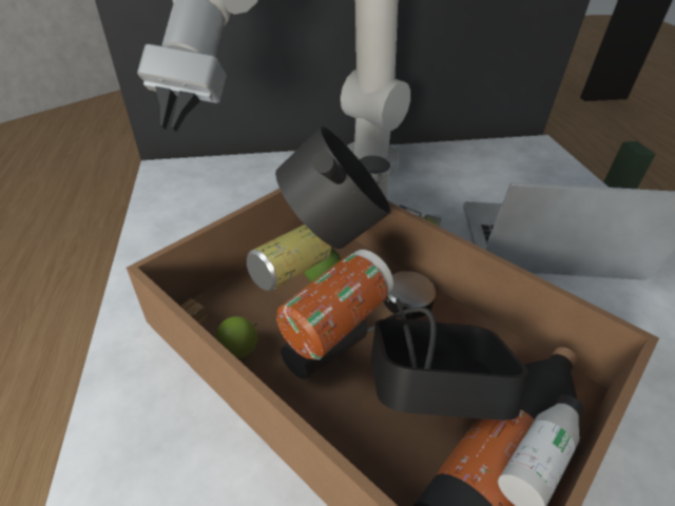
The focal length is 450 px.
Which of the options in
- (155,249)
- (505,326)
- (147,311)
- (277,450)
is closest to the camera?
(277,450)

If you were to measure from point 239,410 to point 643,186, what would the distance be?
2.568 m

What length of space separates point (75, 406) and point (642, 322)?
0.881 metres

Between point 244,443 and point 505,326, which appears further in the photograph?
point 505,326

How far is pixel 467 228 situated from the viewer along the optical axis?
0.935 m

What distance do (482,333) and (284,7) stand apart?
797mm

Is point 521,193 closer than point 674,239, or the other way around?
point 521,193

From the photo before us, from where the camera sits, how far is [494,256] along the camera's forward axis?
685 millimetres

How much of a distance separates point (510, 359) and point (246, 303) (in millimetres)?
422

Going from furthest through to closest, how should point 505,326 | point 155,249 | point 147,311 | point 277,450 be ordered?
point 155,249
point 505,326
point 147,311
point 277,450

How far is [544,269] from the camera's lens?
0.825 m

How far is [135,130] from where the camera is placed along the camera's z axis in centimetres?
108.9

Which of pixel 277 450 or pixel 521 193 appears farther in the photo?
pixel 521 193

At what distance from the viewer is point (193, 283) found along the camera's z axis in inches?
29.30

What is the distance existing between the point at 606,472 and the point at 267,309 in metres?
0.521

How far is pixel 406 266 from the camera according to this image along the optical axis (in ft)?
2.697

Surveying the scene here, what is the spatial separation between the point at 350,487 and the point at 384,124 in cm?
74.1

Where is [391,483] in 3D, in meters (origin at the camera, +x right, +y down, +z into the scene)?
(0.065, 0.277, 0.543)

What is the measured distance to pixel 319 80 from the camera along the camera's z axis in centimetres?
109.3

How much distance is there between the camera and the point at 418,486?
54.1cm

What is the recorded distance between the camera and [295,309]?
54.4 centimetres

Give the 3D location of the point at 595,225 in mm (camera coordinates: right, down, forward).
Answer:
(423, -46, 740)

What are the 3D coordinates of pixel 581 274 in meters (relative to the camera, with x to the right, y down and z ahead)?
(0.449, 0.040, 0.830)
